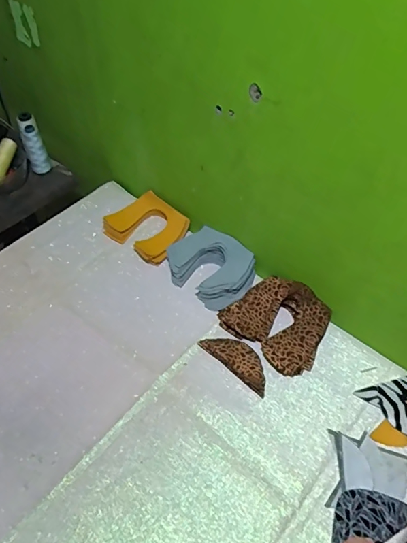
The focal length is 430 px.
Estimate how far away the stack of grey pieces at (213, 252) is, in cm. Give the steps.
Edges: (174, 242), (245, 293)
Real size ≈ 16.2 cm
Size in the image = √((245 - 174)² + (293 - 242)²) = 87 px
Depth = focal length × real size / size in the image = 430 × 16.2 / 87 = 80.1 cm
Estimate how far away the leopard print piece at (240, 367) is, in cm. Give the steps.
Edges: (198, 342), (263, 397)
Real size ≈ 13.9 cm
Size in the image = √((263 - 198)² + (397 - 342)²) = 85 px
Depth = focal length × real size / size in the image = 430 × 13.9 / 85 = 70.3 cm
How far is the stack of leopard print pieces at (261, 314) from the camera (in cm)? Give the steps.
Edges: (231, 304), (311, 369)
Real size ≈ 17.3 cm
Size in the image = √((311 - 231)² + (369 - 304)²) = 103 px
Depth = focal length × real size / size in the image = 430 × 17.3 / 103 = 72.2 cm
